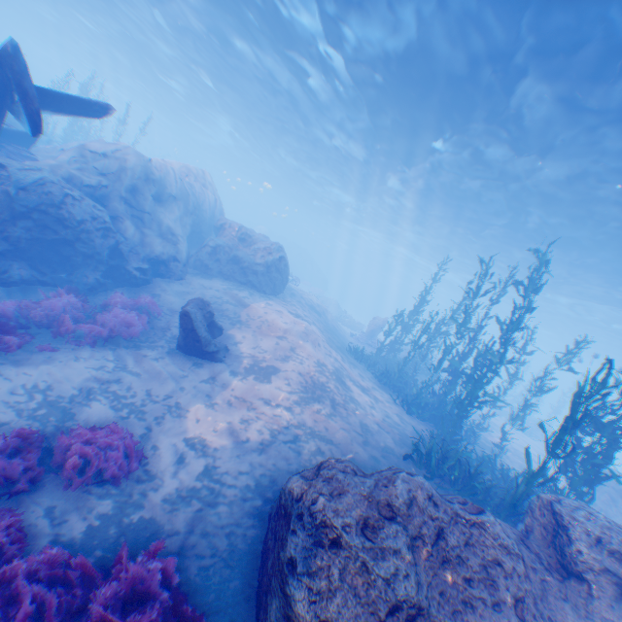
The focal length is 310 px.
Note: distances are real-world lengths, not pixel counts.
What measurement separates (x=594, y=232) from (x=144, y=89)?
47.6 m

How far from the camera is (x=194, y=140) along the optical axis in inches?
1984

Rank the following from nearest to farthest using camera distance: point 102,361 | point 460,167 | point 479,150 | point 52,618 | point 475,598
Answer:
point 52,618 < point 475,598 < point 102,361 < point 479,150 < point 460,167

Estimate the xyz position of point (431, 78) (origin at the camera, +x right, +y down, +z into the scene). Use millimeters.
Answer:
(5131, -9870, 13188)

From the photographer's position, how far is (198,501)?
588 centimetres

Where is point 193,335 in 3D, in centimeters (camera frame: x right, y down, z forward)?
(-356, 75, 945)

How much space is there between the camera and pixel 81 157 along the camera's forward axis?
12.8 metres

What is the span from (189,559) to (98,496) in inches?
80.9

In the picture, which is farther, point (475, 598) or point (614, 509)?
point (614, 509)

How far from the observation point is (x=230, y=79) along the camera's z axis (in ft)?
76.0

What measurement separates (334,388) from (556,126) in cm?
1332

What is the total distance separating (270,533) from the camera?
5137 millimetres

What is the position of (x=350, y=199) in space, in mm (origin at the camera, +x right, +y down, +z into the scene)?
(4544, -12848, 35906)

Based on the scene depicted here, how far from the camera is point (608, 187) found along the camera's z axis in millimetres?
13680

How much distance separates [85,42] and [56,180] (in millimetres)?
36964

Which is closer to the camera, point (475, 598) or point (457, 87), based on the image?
point (475, 598)

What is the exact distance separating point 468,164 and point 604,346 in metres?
35.6

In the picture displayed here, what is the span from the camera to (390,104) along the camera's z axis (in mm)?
16234

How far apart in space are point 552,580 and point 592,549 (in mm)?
855

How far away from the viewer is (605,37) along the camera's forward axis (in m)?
8.66

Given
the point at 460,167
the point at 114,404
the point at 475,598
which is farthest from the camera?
the point at 460,167

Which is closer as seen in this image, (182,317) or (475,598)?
(475,598)

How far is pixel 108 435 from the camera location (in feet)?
20.4
